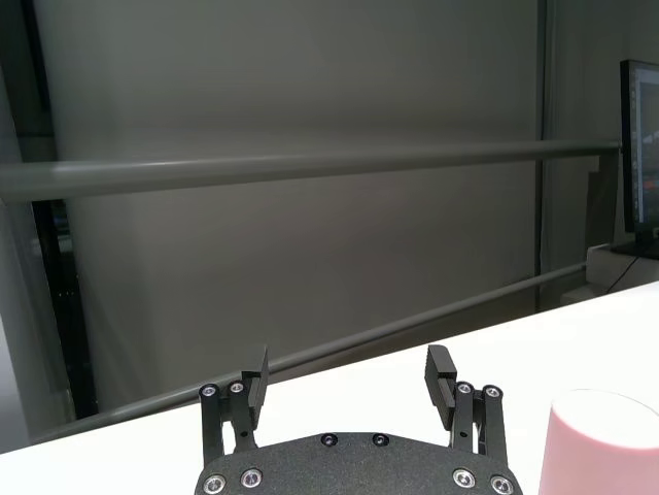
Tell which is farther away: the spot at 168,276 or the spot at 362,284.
spot at 362,284
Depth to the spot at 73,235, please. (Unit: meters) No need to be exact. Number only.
0.71
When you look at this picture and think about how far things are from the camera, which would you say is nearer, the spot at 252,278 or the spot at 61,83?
spot at 61,83
